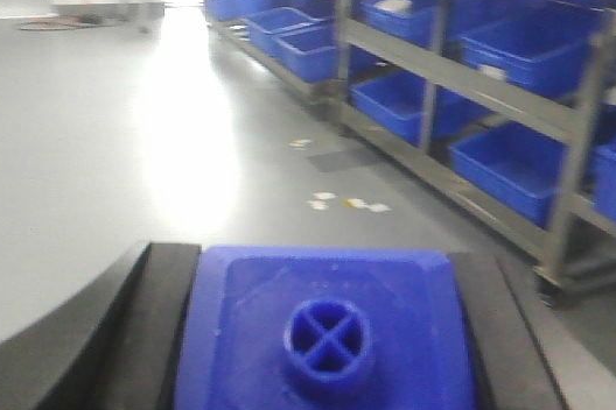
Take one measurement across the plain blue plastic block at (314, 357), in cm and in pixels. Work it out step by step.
Real size ≈ 4.3 cm
Edge pixels: (181, 357), (468, 357)
Size in pixels = 468 - 181 = 287 px
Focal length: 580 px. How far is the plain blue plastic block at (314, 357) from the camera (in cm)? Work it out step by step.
Depth = focal length * real size / size in pixels = 580 * 4.3 / 287 = 8.7 cm
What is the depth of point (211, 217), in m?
2.020
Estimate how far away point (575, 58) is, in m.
1.767
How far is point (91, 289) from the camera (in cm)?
10.1
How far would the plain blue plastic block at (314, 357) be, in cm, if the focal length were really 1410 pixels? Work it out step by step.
Depth = focal length * real size / size in pixels = 1410 * 4.3 / 287 = 21.1 cm
